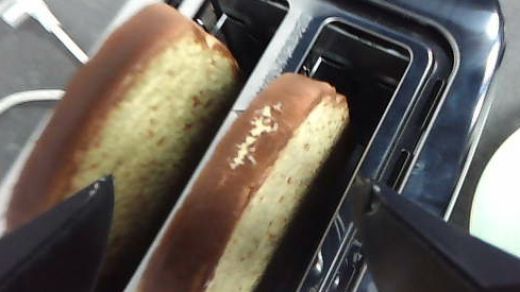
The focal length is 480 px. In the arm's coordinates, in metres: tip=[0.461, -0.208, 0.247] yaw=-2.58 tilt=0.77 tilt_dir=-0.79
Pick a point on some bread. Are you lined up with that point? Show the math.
Bread: pixel (219, 241)
Going straight down, the gripper lands at: (234, 191)
Gap right in the picture ≈ -0.004 m
Gap up in the picture ≈ -0.013 m
Picture right, in the arm's axes = (cos(yaw), sin(yaw)) = (cos(-2.58), sin(-2.58)) = (-0.846, -0.533)
Picture up, in the arm's axes = (-sin(yaw), cos(yaw)) = (0.533, -0.846)
Move = gap right · picture right + gap up · picture up = -0.004 · (-0.846, -0.533) + (-0.013) · (0.533, -0.846) = (-0.004, 0.013) m
Goal = tip + move = (0.461, -0.208) + (-0.004, 0.013) = (0.457, -0.195) m
Length of the move = √((-0.004)² + 0.013²) = 0.014 m
Lined up (within 0.02 m)? 0.014 < 0.02, so yes
